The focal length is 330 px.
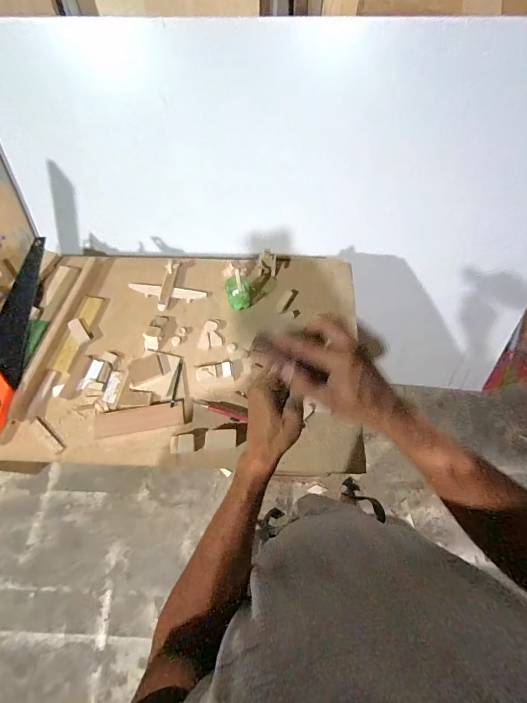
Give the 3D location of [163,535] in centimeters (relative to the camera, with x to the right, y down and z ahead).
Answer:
(-40.5, 74.5, 132.2)

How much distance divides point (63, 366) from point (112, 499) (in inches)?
32.69

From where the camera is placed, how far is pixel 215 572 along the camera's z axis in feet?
1.141

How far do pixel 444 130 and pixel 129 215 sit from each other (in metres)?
1.098

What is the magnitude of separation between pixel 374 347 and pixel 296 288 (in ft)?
2.428

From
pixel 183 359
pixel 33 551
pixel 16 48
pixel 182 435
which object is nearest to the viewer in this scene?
pixel 182 435

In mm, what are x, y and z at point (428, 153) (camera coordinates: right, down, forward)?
(544, -652, 1074)

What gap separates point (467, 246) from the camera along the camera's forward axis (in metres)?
1.164

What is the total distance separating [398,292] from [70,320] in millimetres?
1118

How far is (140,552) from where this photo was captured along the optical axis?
130.0 centimetres

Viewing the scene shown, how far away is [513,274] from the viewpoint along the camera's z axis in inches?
46.06

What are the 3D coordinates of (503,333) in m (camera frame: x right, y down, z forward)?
(0.979, -0.072, 1.330)

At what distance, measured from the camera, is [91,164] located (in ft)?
3.638

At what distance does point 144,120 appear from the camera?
3.365 feet

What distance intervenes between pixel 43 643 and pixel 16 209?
1.585 meters

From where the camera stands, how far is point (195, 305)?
827 mm

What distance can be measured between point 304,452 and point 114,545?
3.523 feet

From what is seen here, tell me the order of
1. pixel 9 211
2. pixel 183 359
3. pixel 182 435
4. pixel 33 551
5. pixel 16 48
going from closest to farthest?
pixel 182 435
pixel 183 359
pixel 16 48
pixel 9 211
pixel 33 551

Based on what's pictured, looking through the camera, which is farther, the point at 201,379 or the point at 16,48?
the point at 16,48

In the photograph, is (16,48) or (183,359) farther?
(16,48)

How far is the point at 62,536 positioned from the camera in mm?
1323

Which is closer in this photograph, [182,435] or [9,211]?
[182,435]

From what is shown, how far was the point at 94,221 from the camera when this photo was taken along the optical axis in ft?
3.965
